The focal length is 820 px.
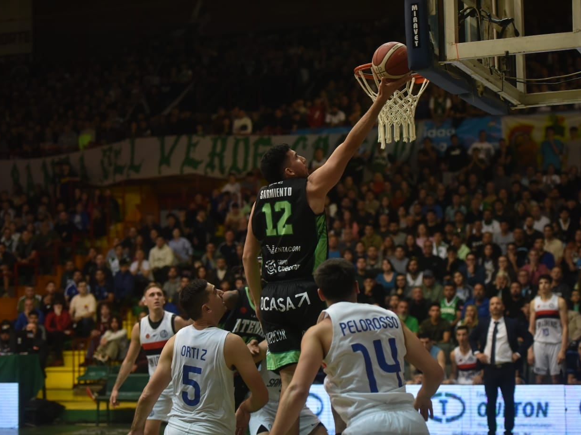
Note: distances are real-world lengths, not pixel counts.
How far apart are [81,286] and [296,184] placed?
12172 millimetres

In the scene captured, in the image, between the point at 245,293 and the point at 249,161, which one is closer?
the point at 245,293

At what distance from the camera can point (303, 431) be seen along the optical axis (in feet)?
19.3

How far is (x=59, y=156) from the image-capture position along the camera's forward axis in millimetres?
21546

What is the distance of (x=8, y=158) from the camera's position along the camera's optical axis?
23.2 meters

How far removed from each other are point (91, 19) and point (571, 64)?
15.8 metres

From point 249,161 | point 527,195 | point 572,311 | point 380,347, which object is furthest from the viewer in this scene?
point 249,161

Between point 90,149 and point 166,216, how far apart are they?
12.3 ft

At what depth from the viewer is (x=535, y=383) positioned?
40.2ft

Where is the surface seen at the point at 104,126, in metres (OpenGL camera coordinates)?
(-5.21, 2.56, -23.12)

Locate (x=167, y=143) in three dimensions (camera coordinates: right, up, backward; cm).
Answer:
(-308, 185, -2074)

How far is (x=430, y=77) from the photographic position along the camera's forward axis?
6.01 meters

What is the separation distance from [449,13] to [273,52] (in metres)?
18.3

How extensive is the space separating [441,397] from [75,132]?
1478 centimetres

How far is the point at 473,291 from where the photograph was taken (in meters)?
13.7

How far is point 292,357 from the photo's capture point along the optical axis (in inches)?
211

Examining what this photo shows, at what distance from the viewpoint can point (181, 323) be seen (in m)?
9.27

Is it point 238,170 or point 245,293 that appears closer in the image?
point 245,293

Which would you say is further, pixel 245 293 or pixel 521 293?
pixel 521 293

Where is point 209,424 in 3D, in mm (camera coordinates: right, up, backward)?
(-547, -1394, -5537)

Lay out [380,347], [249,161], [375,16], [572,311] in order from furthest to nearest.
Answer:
[375,16]
[249,161]
[572,311]
[380,347]

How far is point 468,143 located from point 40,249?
10.3 metres

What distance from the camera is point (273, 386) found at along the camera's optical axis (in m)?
7.42
